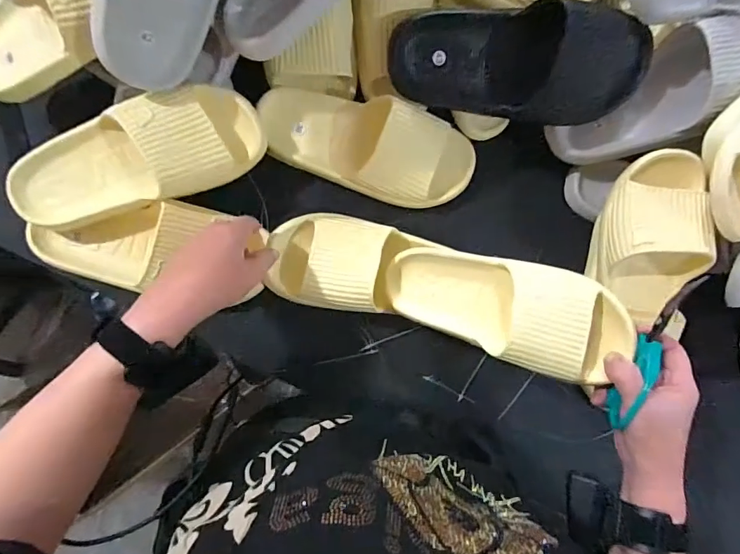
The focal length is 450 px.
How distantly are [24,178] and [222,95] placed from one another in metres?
0.209

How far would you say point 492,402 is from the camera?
50.8 cm

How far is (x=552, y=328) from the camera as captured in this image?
393 millimetres

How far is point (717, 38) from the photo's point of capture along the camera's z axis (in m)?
0.472

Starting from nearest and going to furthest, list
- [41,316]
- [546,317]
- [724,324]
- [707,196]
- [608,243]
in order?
1. [546,317]
2. [707,196]
3. [608,243]
4. [724,324]
5. [41,316]

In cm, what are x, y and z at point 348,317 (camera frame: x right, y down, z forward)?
(-2.4, 4.7, 51.5)

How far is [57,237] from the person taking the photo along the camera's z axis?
48.2 centimetres

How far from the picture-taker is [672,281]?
48.2cm

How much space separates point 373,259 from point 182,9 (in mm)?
280

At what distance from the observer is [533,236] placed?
552 millimetres

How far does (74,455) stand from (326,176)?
35.1cm

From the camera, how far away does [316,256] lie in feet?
1.563

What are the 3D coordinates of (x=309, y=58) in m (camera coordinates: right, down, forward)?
(-0.066, -0.241, 0.506)

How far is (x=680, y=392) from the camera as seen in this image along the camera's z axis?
14.86 inches

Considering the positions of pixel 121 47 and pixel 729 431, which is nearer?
pixel 121 47

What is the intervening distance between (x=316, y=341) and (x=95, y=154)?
295mm

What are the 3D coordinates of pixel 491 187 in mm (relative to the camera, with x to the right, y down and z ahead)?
(150, -110, 549)

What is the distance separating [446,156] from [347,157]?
0.113 m

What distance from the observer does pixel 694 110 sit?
0.495 metres

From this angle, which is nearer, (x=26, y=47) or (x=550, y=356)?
(x=550, y=356)

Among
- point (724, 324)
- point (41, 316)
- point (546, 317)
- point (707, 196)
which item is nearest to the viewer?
point (546, 317)

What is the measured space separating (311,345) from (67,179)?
0.300 metres

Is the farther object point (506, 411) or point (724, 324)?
point (724, 324)
